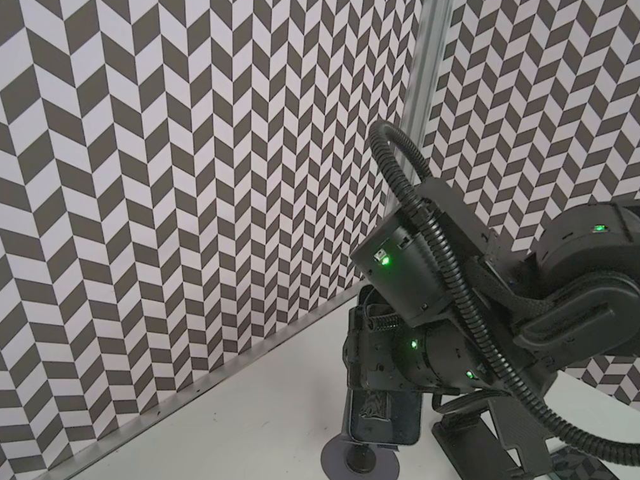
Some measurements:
Q1. How much farther from the camera is the point at (272, 98) than the point at (512, 348)? Tell me briefly.
A1. Roughly 0.283 meters.

Q2. Tell me the distance from the viewpoint to the point at (539, 262). Tell me briefly.
A2. Looks like 0.223 meters.

Q3. depth of the point at (49, 400)
Tell me briefly.
A3. It's about 0.394 meters away.

Q4. What is the Euclidean distance between the point at (539, 262) and the point at (512, 348)? Tell me briefly.
A4. approx 0.045 meters

Q5. The point at (334, 274) vs the point at (576, 221): is the first one farther from the camera?
A5. Yep

Q6. Where along the depth axis is the point at (297, 320), counting from the camera? Tell me briefly.
A6. Close to 0.686 meters.

Q7. Any idea how far the point at (576, 221) is from the point at (49, 400)? Tell me briefly.
A7. Around 0.454 meters.

